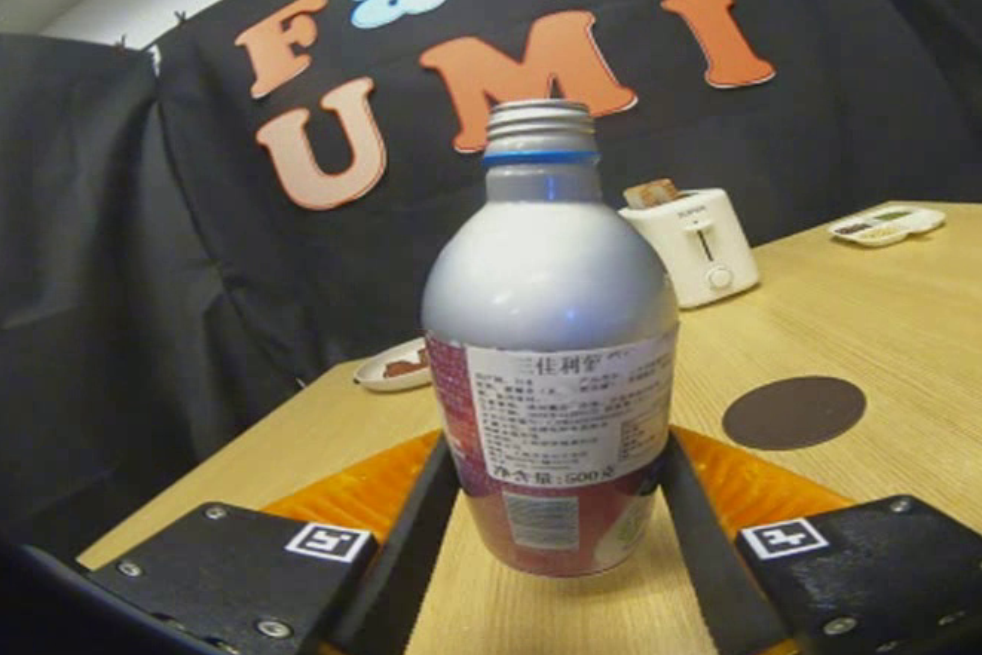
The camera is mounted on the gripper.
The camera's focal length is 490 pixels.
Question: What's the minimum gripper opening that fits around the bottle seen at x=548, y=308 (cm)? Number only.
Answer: 5.9

